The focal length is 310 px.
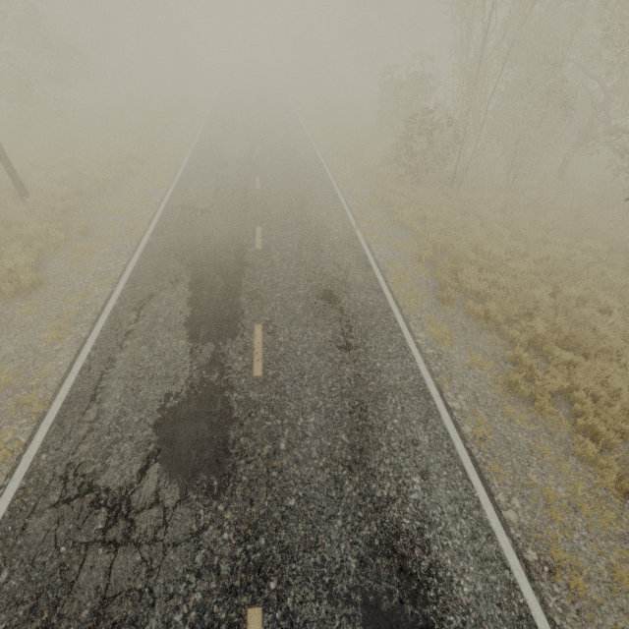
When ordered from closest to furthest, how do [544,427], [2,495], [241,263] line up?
[2,495] → [544,427] → [241,263]

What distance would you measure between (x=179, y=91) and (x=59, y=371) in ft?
106

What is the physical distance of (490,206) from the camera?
14070mm

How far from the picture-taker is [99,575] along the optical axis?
4.00 m

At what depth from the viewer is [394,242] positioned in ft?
37.6

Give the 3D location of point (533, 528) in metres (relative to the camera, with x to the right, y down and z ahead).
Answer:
(3.45, 3.37, 4.96)

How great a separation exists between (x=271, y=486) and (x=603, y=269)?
12.9 meters

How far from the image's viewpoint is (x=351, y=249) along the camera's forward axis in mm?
10617

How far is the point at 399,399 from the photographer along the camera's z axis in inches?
249

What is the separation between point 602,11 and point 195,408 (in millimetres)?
19703

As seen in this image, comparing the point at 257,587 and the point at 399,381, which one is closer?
the point at 257,587

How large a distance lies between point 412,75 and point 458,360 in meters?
19.5

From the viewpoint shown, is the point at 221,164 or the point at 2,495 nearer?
the point at 2,495

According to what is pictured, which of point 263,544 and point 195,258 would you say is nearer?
point 263,544

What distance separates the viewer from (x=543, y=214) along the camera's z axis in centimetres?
1442

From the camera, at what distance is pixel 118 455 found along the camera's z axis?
511 cm

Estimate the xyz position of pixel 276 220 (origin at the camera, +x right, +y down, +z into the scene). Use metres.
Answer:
(-1.39, -3.46, 11.59)

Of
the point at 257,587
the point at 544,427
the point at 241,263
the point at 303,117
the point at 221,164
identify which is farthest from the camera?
the point at 303,117

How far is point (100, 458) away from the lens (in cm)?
507

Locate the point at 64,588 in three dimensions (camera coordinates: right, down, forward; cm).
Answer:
(-311, 340, 390)

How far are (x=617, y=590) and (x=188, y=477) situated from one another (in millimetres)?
6349

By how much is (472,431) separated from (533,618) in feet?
8.66

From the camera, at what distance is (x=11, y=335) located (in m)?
7.09
